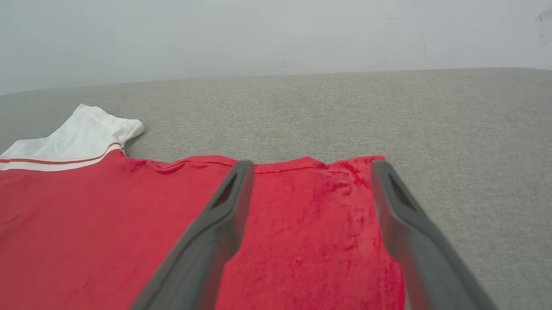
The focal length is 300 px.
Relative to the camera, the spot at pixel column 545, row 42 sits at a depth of 48.0 centimeters.
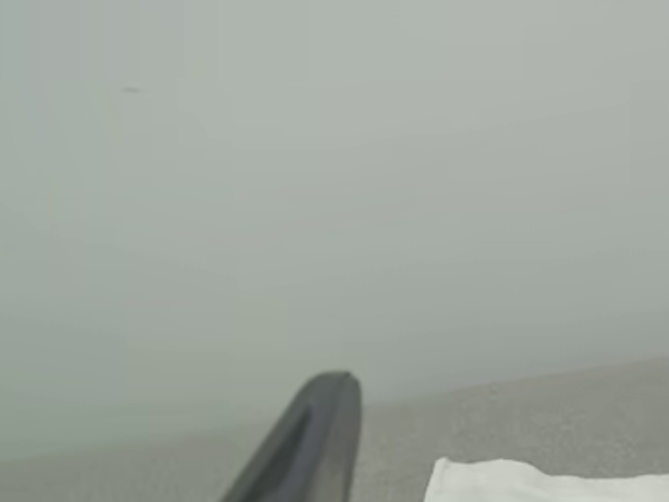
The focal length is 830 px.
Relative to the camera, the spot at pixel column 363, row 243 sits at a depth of 62.0 centimeters.
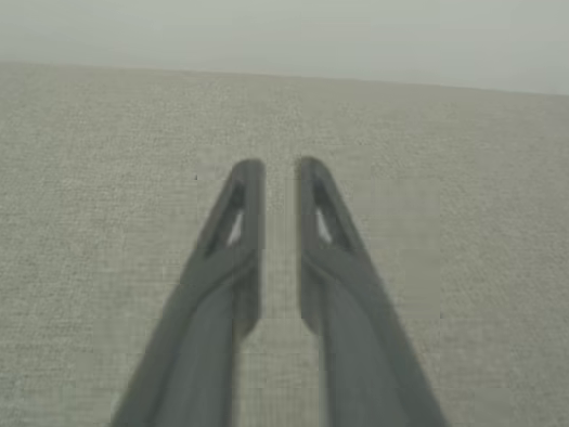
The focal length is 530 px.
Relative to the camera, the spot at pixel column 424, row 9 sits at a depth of 62.5 centimeters.
